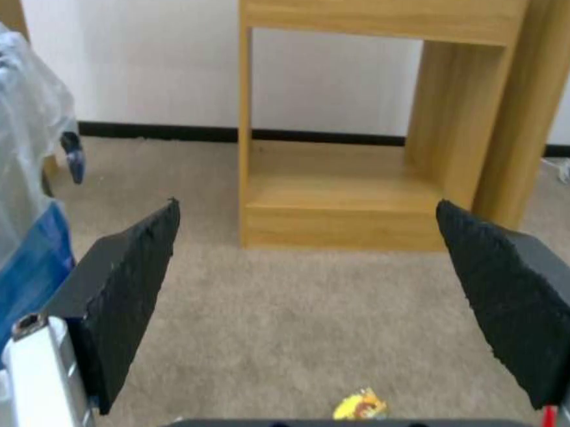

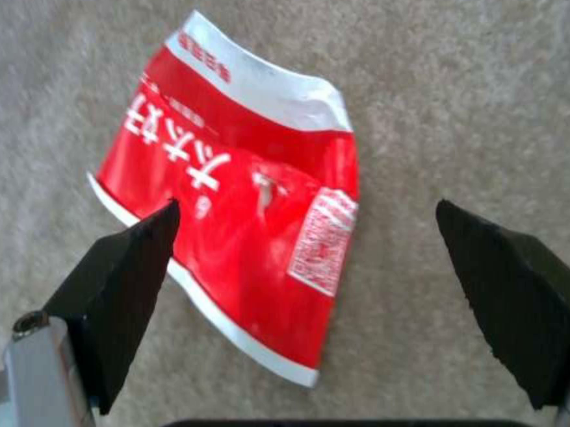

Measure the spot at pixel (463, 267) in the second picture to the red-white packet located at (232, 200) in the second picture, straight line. Approximately 11 cm.
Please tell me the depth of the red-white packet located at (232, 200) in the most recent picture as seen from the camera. Its depth is about 17 cm.
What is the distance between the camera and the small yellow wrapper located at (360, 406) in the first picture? 51 cm from the camera.
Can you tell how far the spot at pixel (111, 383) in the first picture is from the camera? 8 cm or so.
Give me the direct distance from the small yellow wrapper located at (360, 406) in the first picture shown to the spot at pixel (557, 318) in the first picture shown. About 49 cm.
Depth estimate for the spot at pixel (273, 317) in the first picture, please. It's 66 cm away.
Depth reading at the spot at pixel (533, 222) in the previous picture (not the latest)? It's about 109 cm away.
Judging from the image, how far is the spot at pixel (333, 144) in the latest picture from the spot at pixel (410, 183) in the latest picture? About 6 cm.
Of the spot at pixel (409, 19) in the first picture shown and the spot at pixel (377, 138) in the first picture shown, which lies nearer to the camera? Going with the spot at pixel (409, 19) in the first picture shown.
